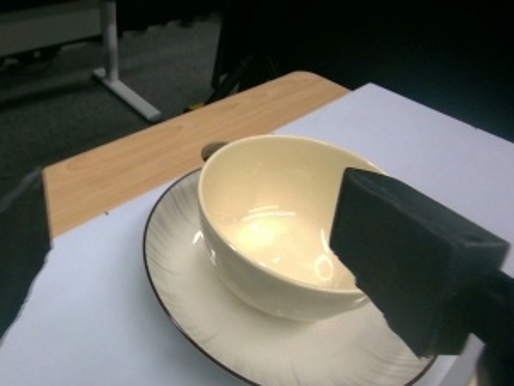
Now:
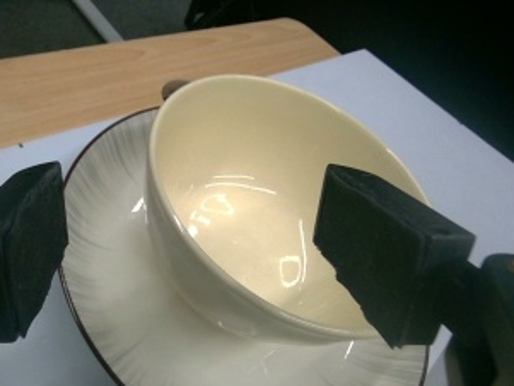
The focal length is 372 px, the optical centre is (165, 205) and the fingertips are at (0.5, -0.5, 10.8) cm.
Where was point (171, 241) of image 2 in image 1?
[223, 252]
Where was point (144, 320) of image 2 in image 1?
[217, 318]
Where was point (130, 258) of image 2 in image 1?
[198, 279]
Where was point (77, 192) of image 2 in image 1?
[154, 237]
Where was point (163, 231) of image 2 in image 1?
[217, 247]
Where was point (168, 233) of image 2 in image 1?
[220, 247]
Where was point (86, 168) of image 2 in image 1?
[157, 220]
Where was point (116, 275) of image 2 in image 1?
[191, 291]
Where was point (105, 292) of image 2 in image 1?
[185, 303]
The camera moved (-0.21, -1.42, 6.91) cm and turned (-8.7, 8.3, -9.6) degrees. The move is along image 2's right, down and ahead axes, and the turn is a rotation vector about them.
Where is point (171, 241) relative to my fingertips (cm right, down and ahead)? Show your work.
Match in image 1: (223, 252)
Lens distortion: small
Without the rotation = (223, 252) rotated by (8.7, -8.3, 9.6) degrees = (165, 200)
Disparity in y = 200 − 241 = -41 px
Pixels from centre = 200 − 205 = -5 px
Depth = (focal length × move down − pixels from centre × move ahead) / disparity = (372 × (-1.42) − (-5) × 6.91) / (-41) = (-528.24 − (-34.55)) / (-41) = -493.69 / (-41) = 12.0 cm
Right of the camera = (x − centre x) × depth / focal length = (171 − 165) × 12.0 / 372 = 0.2 cm
Down from the camera = (y − centre y) × depth / focal length = (241 − 205) × 12.0 / 372 = 1.2 cm
Offset = (right, down, depth) − fingertips = (0.2, 1.2, 12.0) − (0.5, -0.5, 10.8) = (-0.3, 1.7, 1.2) cm
Between the fingers? no
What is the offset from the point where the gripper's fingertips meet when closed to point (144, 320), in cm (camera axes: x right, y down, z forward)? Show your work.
Match in image 1: (217, 318)
Lens distortion: small
Without the rotation = (217, 318) rotated by (8.7, -8.3, 9.6) degrees = (148, 261)
Disparity in y = 261 − 320 = -59 px
Pixels from centre = 261 − 205 = 56 px
Depth = (focal length × move down − pixels from centre × move ahead) / disparity = (372 × (-1.42) − 56 × 6.91) / (-59) = (-528.24 − 386.96) / (-59) = -915.2 / (-59) = 15.5 cm
Right of the camera = (x − centre x) × depth / focal length = (144 − 165) × 15.5 / 372 = -0.9 cm
Down from the camera = (y − centre y) × depth / focal length = (320 − 205) × 15.5 / 372 = 4.8 cm
Offset = (right, down, depth) − fingertips = (-0.9, 4.8, 15.5) − (0.5, -0.5, 10.8) = (-1.4, 5.3, 4.7) cm
Between the fingers? no
